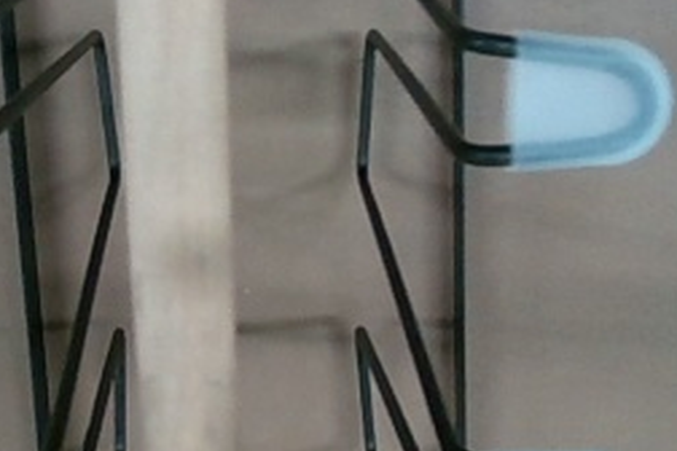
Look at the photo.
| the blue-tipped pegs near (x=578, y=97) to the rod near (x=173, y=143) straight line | 6.4 cm. |
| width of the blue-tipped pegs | 2.5 cm. |
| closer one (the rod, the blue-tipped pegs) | The rod. |
